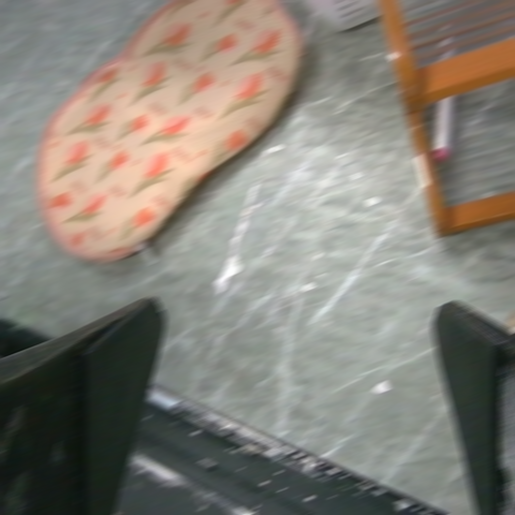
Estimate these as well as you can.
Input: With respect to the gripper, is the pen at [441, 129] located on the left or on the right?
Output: right
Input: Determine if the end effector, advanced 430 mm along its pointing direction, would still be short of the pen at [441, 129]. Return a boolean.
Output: false
